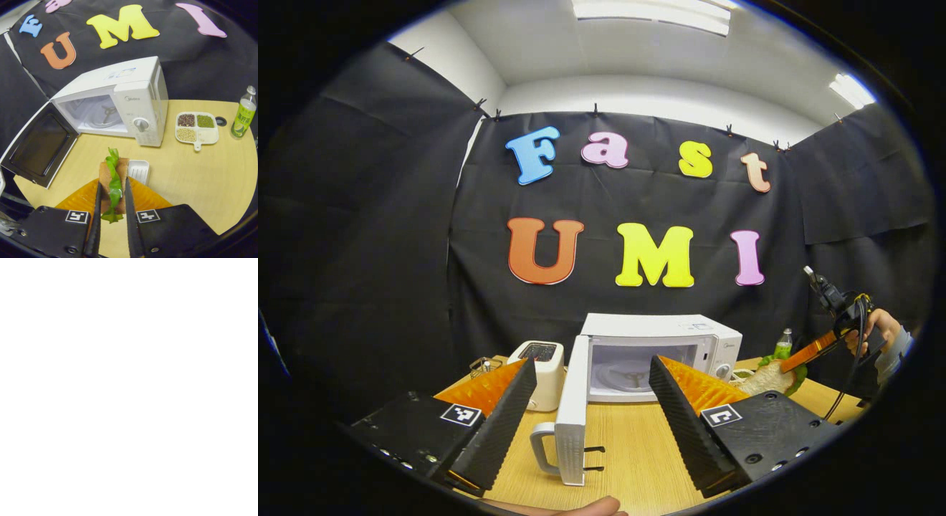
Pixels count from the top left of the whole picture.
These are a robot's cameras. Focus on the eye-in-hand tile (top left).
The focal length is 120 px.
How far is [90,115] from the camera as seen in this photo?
1.988 ft

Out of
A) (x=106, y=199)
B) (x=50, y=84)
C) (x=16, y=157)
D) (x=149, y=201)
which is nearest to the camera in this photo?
(x=149, y=201)

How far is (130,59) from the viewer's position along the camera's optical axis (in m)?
0.563

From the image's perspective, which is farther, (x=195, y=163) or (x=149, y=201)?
(x=195, y=163)

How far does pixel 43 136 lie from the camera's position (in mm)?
404

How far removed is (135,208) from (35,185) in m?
0.624

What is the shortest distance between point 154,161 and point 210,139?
22.4cm

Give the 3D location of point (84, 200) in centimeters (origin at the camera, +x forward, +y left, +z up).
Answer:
(8.0, 3.4, -6.9)

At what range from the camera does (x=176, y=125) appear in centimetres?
45.4

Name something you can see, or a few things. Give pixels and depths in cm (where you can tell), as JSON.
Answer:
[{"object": "sandwich", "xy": [113, 180], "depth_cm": 12.1}, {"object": "white microwave oven", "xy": [126, 102], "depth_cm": 28.9}, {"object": "green drink bottle", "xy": [242, 114]}, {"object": "light wooden bench", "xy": [198, 170], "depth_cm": 31.3}]

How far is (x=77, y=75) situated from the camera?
700 millimetres

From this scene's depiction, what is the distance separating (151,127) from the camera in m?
0.328

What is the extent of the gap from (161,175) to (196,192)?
0.437ft

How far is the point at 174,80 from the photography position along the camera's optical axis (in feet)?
1.951

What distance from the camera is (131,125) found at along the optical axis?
1.145ft

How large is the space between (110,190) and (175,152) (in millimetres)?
331

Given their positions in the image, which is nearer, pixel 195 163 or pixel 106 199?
pixel 106 199

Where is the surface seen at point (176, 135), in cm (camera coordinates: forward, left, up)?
(42.5, -17.8, -2.4)
